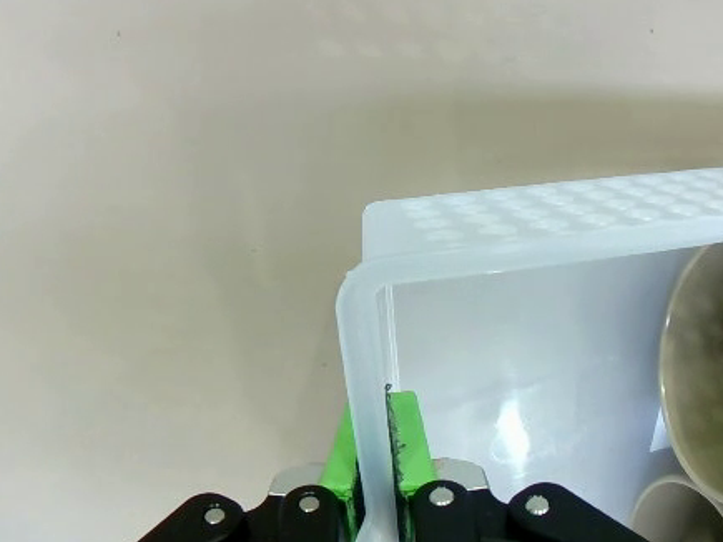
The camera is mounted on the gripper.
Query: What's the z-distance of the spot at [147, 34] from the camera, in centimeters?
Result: 18.6 cm
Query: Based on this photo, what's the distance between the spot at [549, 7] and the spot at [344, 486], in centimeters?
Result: 15.8 cm
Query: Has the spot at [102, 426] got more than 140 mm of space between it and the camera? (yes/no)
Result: Yes
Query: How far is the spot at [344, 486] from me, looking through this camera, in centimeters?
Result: 10.7 cm
